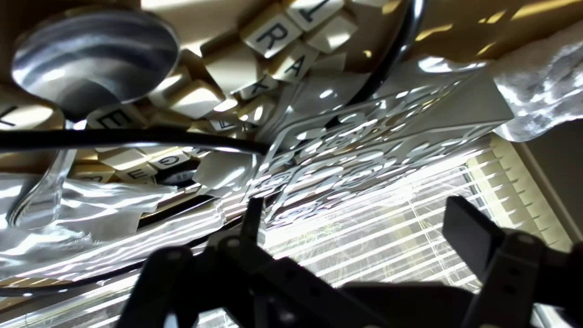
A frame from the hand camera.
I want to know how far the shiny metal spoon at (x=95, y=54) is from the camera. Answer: Roughly 96 mm.
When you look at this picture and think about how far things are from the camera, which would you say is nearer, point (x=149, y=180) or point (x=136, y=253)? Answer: Point (x=149, y=180) is closer to the camera.
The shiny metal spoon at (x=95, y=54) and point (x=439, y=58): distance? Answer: approx 176 mm
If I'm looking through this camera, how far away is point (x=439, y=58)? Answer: That's 195 mm.
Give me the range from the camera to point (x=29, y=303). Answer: Depth: 399 mm.
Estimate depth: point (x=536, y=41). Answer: 243 mm.
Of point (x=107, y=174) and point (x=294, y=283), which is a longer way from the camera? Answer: Farther: point (x=107, y=174)
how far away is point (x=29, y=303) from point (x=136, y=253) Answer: It comes to 173 mm.
